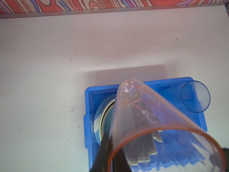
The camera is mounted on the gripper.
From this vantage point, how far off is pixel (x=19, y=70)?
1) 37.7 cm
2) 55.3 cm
1) 37.7 cm
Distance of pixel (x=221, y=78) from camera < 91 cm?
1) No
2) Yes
2) Yes
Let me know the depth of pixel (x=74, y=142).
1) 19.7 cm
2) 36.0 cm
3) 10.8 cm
2) 36.0 cm
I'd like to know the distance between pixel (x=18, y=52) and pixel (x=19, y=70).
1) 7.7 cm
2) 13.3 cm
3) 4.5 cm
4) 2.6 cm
1) 7.7 cm
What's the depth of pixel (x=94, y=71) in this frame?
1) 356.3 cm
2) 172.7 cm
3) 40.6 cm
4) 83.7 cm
3) 40.6 cm
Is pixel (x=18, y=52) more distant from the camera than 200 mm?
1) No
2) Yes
2) Yes
